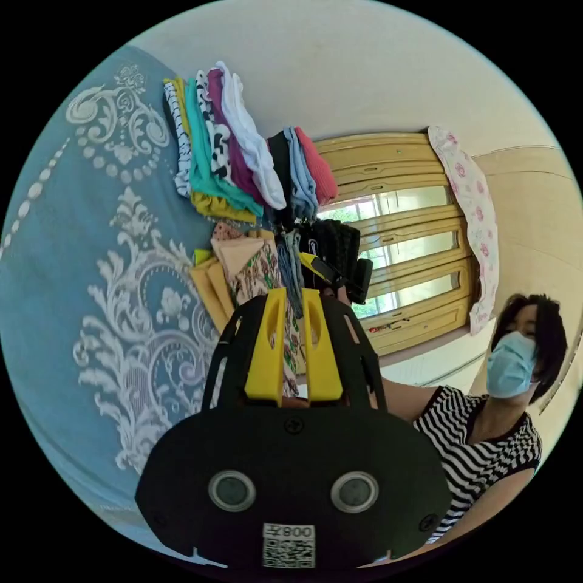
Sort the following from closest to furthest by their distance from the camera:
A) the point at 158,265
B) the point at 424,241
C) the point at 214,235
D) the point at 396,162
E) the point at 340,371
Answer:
the point at 340,371
the point at 158,265
the point at 214,235
the point at 396,162
the point at 424,241

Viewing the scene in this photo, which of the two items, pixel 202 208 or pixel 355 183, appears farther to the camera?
pixel 355 183

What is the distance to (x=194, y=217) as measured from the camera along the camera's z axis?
0.259m

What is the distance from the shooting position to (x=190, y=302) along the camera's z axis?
21.7 centimetres

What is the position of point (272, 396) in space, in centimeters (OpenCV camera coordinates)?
(-0.9, 4.0, 6.1)

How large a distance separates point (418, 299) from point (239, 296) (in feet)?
4.829

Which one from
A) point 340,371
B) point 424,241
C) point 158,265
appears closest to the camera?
point 340,371

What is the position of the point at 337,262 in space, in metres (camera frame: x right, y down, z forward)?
(0.164, -0.125, 0.619)

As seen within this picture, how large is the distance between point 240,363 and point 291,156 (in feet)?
2.443

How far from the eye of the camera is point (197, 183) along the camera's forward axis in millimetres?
197

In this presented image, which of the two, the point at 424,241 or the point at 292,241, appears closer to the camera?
the point at 292,241

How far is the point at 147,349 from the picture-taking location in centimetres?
13.3

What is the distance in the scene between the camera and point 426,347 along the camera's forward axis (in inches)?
51.37

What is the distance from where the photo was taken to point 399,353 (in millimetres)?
1388

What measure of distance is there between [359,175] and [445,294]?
1.234 metres

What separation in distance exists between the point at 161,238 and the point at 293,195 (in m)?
0.527

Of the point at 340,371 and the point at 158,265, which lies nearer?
the point at 340,371

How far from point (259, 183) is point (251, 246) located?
139 mm

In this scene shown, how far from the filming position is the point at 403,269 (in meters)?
1.127

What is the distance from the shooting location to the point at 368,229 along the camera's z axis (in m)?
1.047

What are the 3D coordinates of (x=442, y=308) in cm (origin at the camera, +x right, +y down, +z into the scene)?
(135.7, 11.6, 120.6)

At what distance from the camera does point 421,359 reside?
4.263 feet

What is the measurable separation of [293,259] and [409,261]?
39.41 inches
